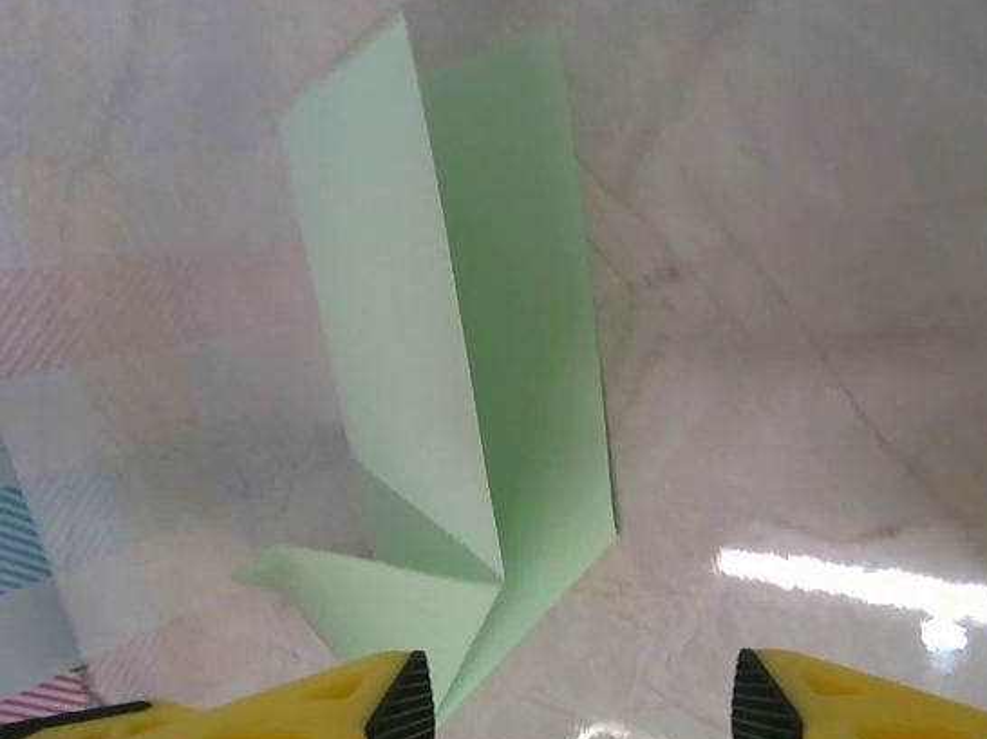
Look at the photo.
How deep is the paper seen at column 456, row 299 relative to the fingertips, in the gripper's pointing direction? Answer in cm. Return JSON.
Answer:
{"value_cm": 8.7}
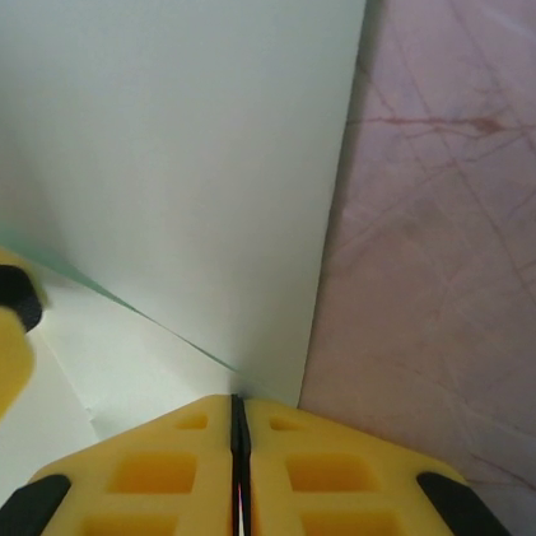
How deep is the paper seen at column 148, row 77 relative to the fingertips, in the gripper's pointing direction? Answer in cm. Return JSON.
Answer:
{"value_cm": 1.0}
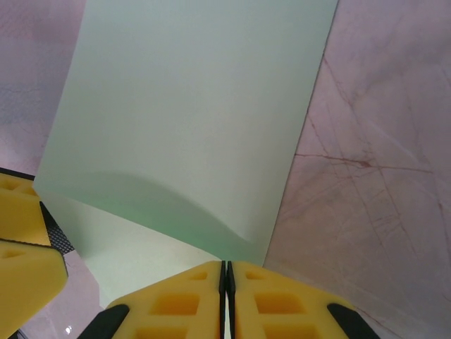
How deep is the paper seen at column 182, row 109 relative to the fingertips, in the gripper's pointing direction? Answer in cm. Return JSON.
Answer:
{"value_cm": 3.2}
